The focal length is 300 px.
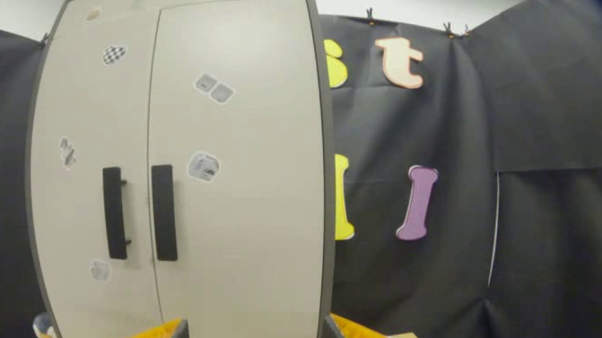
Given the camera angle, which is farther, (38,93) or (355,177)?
(355,177)

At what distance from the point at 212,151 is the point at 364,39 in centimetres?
92.1

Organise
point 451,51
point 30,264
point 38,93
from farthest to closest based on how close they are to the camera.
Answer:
point 451,51
point 30,264
point 38,93

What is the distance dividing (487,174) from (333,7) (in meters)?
0.959

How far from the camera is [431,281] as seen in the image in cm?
97.1

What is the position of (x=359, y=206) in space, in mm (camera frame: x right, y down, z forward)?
(202, 140, 962)

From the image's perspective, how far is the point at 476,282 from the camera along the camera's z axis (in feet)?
3.166

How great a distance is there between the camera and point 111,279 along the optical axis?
14.10 inches

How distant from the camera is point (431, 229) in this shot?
976mm

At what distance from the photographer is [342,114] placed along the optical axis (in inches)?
38.57

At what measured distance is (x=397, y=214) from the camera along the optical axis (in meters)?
0.970

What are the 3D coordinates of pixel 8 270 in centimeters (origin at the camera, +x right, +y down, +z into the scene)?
(-111.0, 39.5, 59.1)

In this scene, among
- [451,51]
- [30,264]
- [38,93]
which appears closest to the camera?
[38,93]

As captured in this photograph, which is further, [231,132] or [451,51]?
[451,51]

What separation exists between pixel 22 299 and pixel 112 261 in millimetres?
912

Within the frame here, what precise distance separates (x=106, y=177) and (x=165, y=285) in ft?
0.689

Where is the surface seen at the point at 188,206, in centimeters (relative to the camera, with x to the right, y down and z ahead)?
(-15.3, 5.7, 36.9)

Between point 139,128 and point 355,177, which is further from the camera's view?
point 355,177

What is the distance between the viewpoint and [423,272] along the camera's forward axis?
970 millimetres

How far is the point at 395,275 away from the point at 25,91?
5.598 ft

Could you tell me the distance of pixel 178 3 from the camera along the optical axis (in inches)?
15.48

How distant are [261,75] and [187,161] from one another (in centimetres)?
17.4

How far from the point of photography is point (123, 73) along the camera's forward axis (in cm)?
37.4
